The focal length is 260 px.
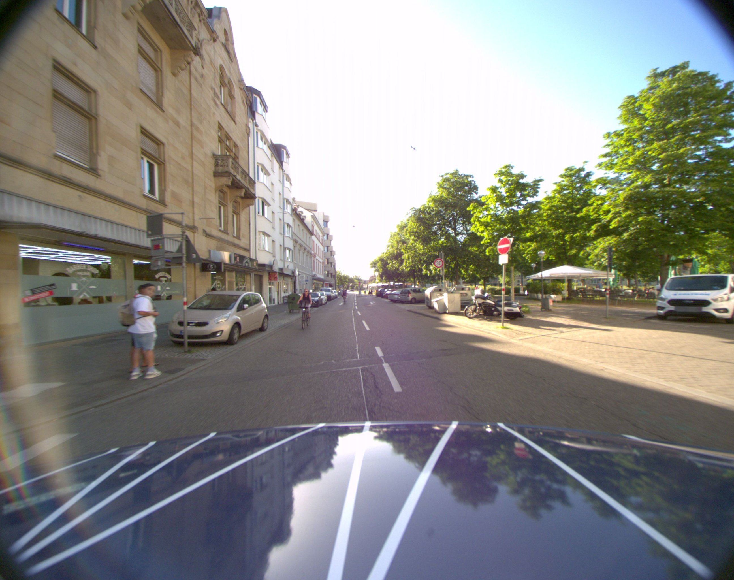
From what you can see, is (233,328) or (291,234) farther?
(291,234)

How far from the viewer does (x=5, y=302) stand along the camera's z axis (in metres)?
5.82

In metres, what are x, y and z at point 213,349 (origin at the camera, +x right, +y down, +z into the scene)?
(-4.56, 1.66, 7.57)

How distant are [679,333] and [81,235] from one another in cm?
1791

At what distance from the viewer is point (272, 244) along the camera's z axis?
24060mm

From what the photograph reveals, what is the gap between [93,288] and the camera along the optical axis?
7.84 m

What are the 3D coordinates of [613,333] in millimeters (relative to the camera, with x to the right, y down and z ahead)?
(7806, 1283, 8207)

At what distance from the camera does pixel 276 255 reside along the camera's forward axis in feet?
83.2

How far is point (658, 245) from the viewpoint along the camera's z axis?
15.5m

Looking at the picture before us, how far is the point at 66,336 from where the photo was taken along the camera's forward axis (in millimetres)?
7039

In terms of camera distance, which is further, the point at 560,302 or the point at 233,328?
the point at 560,302

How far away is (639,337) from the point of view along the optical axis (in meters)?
7.51

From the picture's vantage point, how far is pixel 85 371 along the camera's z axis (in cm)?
547

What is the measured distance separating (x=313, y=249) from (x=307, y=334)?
3976cm

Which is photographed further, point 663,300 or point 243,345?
point 663,300

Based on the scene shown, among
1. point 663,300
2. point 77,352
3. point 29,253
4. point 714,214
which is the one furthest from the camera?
point 714,214

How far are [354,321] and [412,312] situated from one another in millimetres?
4974

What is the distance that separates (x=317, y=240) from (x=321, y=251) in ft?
19.9

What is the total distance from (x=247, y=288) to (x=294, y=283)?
45.2 ft

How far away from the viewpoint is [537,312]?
42.5 feet

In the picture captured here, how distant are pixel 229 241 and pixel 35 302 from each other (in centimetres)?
1045

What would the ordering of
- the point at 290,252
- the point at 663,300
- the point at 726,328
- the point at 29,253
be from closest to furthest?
the point at 29,253 < the point at 726,328 < the point at 663,300 < the point at 290,252

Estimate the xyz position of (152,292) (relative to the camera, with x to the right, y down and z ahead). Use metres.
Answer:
(-8.35, -0.02, 9.99)
